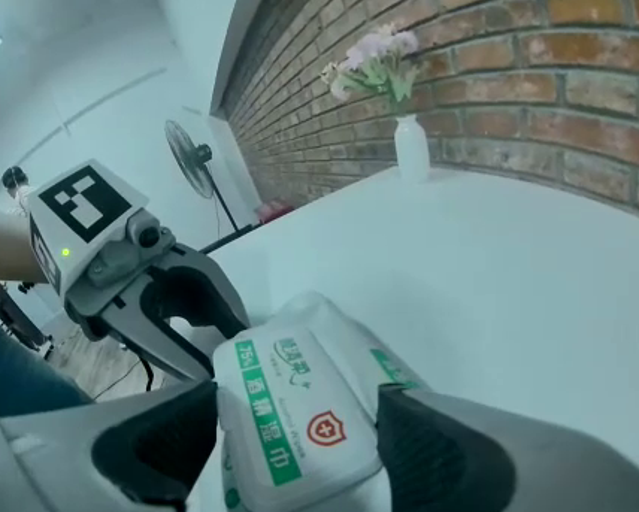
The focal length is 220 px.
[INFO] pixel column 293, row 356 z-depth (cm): 12.6
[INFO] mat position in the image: mat not found
